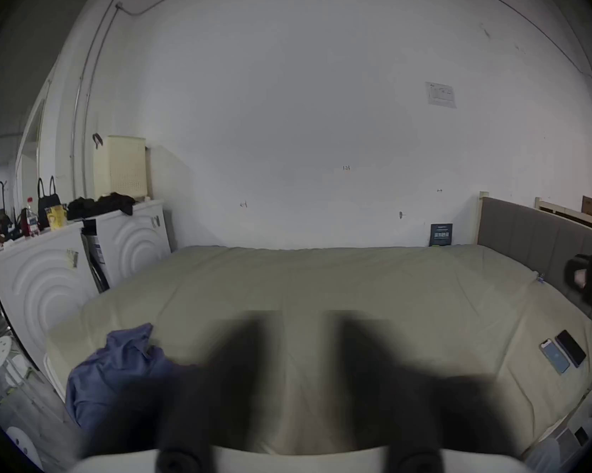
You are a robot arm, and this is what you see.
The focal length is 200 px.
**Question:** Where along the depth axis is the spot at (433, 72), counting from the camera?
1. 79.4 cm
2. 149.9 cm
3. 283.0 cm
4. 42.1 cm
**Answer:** 1. 79.4 cm

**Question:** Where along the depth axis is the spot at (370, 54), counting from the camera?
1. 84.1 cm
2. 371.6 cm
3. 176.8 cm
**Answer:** 1. 84.1 cm

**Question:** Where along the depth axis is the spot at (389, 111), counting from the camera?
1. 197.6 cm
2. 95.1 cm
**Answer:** 2. 95.1 cm

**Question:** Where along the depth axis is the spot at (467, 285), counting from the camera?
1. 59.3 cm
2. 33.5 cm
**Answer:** 1. 59.3 cm

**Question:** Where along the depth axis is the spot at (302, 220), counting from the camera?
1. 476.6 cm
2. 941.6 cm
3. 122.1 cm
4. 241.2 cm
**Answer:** 3. 122.1 cm

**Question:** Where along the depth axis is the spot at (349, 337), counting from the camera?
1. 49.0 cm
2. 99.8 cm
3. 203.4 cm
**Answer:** 1. 49.0 cm

